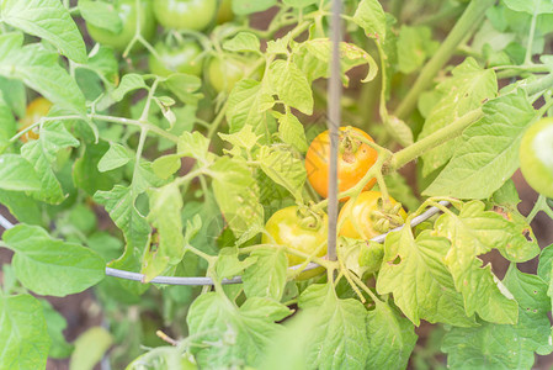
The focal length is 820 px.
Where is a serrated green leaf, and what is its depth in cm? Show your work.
Pixel: (468, 263)
Opposite edges: (464, 205), (494, 322)
Span in pixels = sqrt((494 - 464)^2 + (322 - 205)^2) = 121 px
Real span: about 8.9 cm
Distance from the camera = focal length * real span / span in pixels = 820 * 8.9 / 121 = 60.3 cm
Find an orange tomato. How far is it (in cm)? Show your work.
Pixel: (346, 160)
Opposite edges: (307, 175), (373, 141)
Span in pixels = sqrt((373 - 307)^2 + (175 - 141)^2) = 74 px
Real span: about 6.3 cm
Distance from the camera = focal length * real span / span in pixels = 820 * 6.3 / 74 = 69.8 cm
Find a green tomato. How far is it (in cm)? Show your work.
Pixel: (297, 233)
Opposite edges: (265, 225), (325, 241)
Span in pixels = sqrt((325 - 265)^2 + (241 - 225)^2) = 62 px
Real span: about 5.1 cm
Distance from the camera = focal length * real span / span in pixels = 820 * 5.1 / 62 = 67.5 cm
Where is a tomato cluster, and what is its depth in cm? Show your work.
Pixel: (351, 213)
Opposite edges: (287, 255), (376, 152)
Span in pixels = sqrt((376 - 287)^2 + (255 - 152)^2) = 136 px
Real span: about 11.1 cm
Distance from the camera = focal length * real span / span in pixels = 820 * 11.1 / 136 = 66.9 cm
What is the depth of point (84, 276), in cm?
62.6
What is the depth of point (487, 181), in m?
0.632
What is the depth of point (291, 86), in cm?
65.2
